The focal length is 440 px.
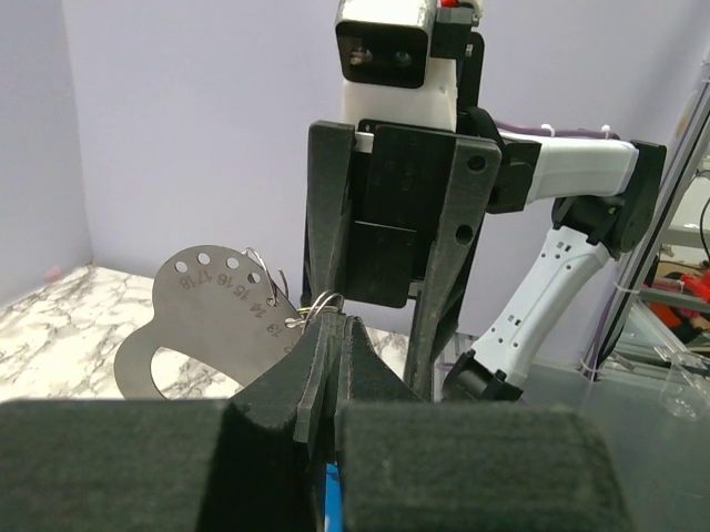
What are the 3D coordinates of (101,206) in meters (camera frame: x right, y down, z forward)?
(-0.526, -0.132, 0.882)

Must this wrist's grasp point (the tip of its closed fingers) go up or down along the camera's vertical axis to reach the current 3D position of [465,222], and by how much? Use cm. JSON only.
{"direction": "up", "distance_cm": 4.1}

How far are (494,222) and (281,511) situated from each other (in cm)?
77.0

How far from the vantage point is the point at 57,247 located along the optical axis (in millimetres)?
833

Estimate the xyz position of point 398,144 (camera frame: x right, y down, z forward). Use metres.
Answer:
(0.018, -0.058, 0.199)

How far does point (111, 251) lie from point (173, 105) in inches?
13.83

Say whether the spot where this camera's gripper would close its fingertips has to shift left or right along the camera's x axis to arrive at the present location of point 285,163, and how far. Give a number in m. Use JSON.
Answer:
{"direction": "left", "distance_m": 0.126}

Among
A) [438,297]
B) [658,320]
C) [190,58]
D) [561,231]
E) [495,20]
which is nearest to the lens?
[438,297]

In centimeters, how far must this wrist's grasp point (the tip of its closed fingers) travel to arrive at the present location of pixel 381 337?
69.4

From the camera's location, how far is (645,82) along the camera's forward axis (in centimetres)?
64.1

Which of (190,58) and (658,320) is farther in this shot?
(658,320)

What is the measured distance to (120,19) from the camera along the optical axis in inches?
28.79

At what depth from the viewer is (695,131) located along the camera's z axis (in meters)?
0.621

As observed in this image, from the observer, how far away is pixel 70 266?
87.9 centimetres

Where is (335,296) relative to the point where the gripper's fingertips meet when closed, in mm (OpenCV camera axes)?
(-4, -8, 46)

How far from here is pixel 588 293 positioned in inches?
30.58

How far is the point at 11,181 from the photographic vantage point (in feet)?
2.323

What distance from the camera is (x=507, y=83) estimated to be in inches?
26.37

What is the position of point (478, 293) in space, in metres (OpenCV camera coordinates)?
(0.230, 0.042, 0.834)

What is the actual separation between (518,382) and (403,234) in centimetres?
37.5

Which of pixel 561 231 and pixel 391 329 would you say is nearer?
pixel 561 231

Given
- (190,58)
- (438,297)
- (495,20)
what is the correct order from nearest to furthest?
(438,297), (495,20), (190,58)

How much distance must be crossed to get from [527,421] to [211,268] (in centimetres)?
12.7

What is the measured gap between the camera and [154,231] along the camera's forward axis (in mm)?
885

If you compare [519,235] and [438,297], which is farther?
[519,235]

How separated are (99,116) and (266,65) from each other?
0.346 metres

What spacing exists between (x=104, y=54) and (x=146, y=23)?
10.2 centimetres
